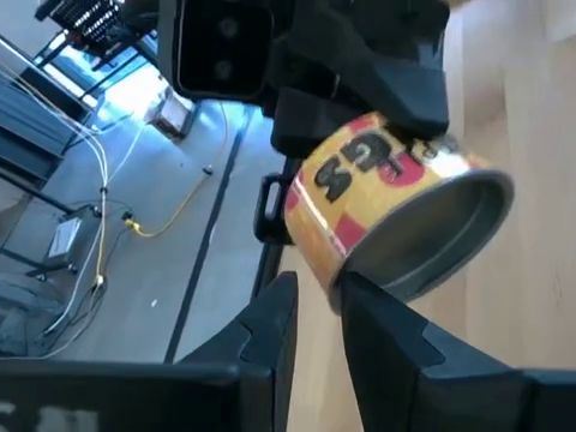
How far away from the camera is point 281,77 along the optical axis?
0.183 m

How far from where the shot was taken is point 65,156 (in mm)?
4287

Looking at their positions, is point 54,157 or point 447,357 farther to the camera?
point 54,157

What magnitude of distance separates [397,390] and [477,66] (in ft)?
1.801

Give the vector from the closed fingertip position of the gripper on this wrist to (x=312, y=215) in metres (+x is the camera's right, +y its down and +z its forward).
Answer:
(-0.001, -0.020, 0.012)

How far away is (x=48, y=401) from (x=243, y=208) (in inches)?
81.61

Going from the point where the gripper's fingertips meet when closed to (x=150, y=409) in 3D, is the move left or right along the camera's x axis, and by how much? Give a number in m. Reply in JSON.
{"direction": "left", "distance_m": 0.021}

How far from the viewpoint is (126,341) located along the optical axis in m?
2.098

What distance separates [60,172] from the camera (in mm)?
4156

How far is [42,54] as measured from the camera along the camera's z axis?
3.381 m

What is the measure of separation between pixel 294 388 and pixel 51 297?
3091 millimetres

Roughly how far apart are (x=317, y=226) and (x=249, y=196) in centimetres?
201.9

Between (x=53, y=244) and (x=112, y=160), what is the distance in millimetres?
952

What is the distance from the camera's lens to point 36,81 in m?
3.601

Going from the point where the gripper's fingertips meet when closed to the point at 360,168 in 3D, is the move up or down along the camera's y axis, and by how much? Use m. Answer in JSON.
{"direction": "up", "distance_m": 0.034}

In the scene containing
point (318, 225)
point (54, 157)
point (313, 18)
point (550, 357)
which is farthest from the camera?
point (54, 157)

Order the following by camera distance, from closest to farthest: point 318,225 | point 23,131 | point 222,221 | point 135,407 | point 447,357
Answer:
point 135,407, point 447,357, point 318,225, point 222,221, point 23,131

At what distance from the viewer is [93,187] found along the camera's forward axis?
342.3 cm

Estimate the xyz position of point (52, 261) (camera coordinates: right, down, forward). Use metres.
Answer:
(-1.871, 0.357, 3.024)

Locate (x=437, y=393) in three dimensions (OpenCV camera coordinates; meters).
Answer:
(0.020, 0.024, 0.052)

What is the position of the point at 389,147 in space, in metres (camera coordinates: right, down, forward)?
(0.030, -0.021, 0.116)

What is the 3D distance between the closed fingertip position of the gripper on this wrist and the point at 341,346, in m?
0.338

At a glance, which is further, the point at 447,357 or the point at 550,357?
the point at 550,357

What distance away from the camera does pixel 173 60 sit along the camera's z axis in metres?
0.177

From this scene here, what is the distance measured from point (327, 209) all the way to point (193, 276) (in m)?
2.013

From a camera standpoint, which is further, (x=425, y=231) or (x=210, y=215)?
(x=210, y=215)

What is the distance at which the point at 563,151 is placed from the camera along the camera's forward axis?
38.9 centimetres
